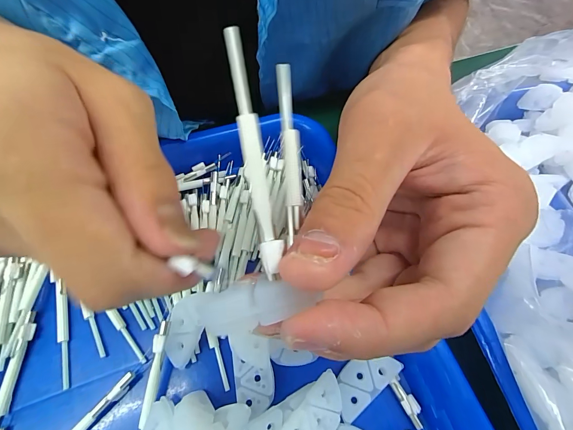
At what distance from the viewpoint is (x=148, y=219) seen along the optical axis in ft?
0.30

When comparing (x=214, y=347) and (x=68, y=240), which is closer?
(x=68, y=240)

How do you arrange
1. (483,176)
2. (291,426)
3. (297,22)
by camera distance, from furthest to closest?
1. (297,22)
2. (291,426)
3. (483,176)

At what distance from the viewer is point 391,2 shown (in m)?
0.18

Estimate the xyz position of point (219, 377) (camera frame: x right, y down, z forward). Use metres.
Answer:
(-0.035, 0.085, 0.164)

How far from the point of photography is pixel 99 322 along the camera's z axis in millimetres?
172

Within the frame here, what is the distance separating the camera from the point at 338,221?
0.08 metres

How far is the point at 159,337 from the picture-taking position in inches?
6.11

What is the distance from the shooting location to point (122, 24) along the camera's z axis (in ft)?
0.48

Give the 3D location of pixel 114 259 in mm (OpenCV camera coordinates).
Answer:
(-47, 12, 86)

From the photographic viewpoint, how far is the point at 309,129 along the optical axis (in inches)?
8.42

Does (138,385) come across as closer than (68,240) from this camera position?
No

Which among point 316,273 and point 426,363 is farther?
point 426,363

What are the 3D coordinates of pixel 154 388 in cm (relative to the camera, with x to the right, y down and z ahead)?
(-6.4, 8.4, 15.3)

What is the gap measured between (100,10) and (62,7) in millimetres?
14

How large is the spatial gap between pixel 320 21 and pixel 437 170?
0.430 ft

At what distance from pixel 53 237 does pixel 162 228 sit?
2.6 cm

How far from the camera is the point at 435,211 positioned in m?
0.10

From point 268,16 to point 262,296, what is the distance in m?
0.15

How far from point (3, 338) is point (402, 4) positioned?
0.28 meters

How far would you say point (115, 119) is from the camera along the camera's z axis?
0.10m

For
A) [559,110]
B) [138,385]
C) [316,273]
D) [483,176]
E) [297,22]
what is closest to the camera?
[316,273]
